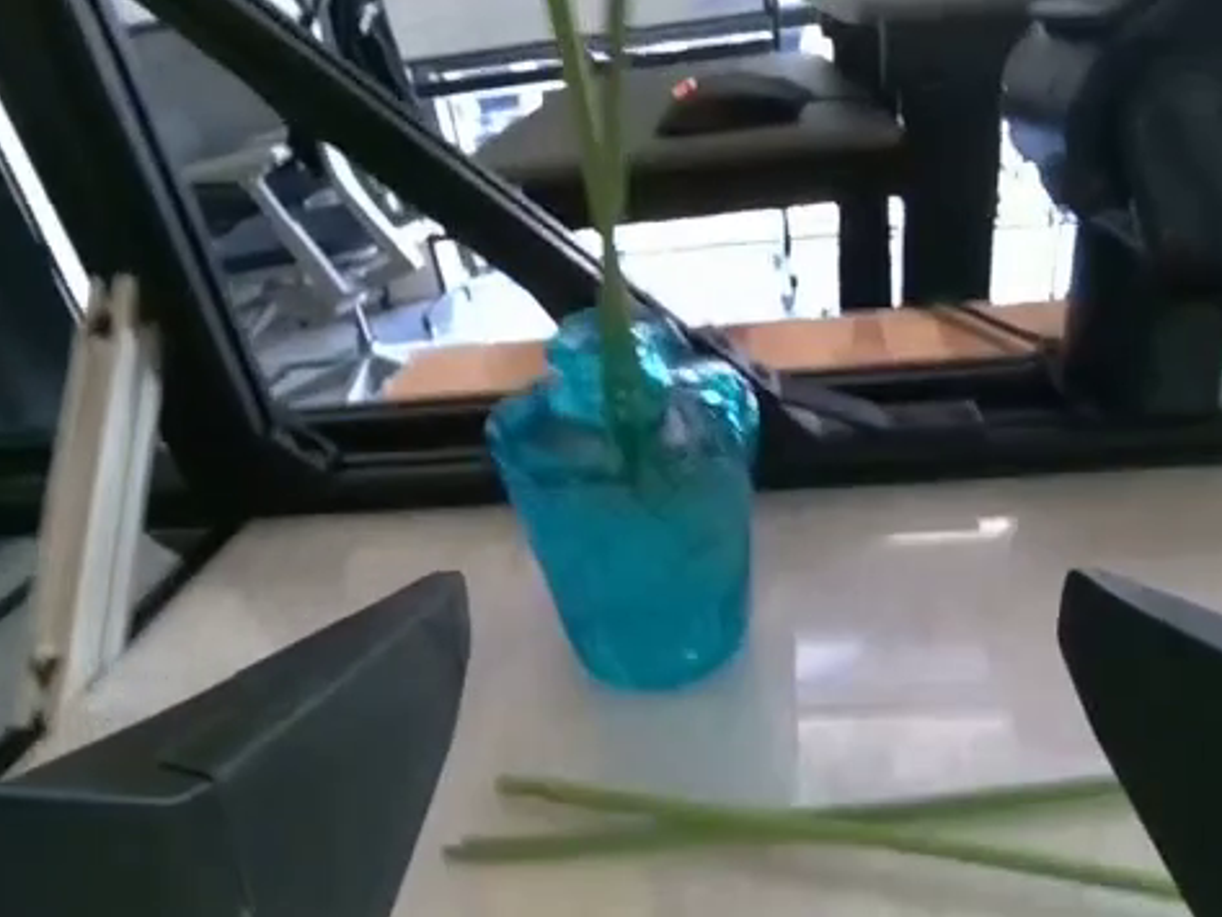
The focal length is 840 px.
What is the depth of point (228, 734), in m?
0.063
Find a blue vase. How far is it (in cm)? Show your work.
Pixel: (631, 504)
Edge pixels: (510, 496), (750, 505)
Apparent span = sqrt((750 - 510)**2 + (505 - 496)**2) = 240 px
True span ~ 6.3 cm
Depth = focal length * true span / apparent span = 840 * 6.3 / 240 = 22.1 cm
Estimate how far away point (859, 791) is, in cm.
20.0
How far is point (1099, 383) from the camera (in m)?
0.304
